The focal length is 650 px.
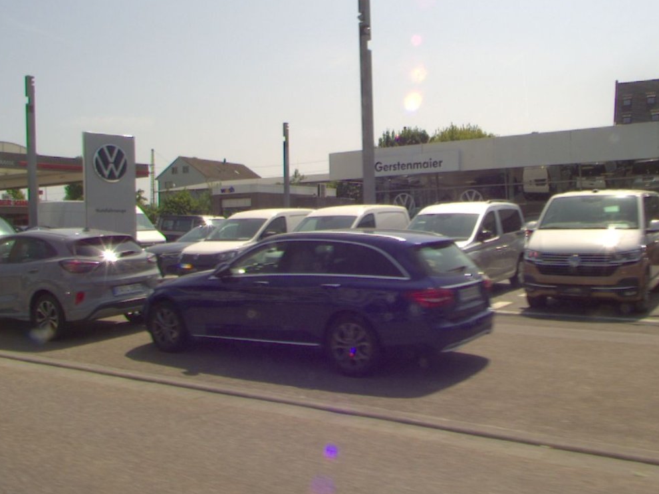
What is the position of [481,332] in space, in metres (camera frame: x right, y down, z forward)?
(1.63, 0.87, 6.90)

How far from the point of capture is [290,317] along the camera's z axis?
7173 mm

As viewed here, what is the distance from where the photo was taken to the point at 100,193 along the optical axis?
54.6ft

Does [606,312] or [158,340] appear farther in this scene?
[606,312]

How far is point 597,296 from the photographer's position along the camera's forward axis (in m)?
9.58

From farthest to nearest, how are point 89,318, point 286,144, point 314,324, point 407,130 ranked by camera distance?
point 407,130, point 286,144, point 89,318, point 314,324

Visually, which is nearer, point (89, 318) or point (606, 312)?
point (89, 318)

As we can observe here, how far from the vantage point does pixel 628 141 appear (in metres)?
21.5

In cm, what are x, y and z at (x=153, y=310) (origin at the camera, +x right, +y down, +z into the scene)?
(-225, 78, 859)

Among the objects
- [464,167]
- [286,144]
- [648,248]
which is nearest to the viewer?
[648,248]

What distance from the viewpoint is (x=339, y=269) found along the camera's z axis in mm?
8088

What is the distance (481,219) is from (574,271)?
3016mm

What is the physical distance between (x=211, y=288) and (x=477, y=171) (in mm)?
18607

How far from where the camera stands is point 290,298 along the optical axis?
23.5 feet

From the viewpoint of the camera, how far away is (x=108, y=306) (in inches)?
377

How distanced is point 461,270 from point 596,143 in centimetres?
1768

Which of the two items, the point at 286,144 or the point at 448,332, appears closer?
the point at 448,332

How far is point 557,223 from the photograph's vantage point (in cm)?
1188

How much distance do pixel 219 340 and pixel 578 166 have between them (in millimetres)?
19220

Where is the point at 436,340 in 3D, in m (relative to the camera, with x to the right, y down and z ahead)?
(1.06, 0.88, 6.38)

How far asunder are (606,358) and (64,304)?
7147 millimetres

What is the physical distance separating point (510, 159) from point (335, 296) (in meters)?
18.8

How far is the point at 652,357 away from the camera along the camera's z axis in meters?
7.16
